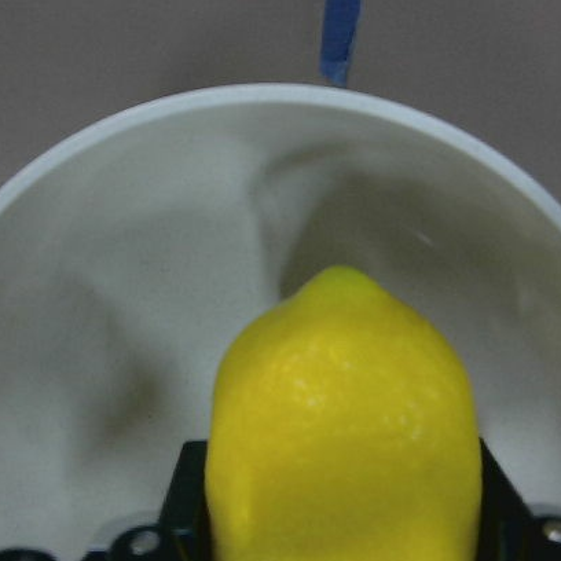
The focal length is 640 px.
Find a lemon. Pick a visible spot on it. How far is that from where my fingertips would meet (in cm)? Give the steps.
Where the fingertips would meet: at (330, 470), depth ≈ 16.0 cm
Lemon: at (343, 450), depth ≈ 12.5 cm
Forward = object depth - fingertip depth = 12.5 - 16.0 = -3.5 cm
Right of the fingertips ≈ 0.0 cm
Down from the fingertips ≈ -1.7 cm
Total distance = √(forward² + right² + down²) = √((-3.5)² + 0.0² + (-1.7)²) = 3.9 cm
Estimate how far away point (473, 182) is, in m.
0.16
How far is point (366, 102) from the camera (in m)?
0.13
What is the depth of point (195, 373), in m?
0.20
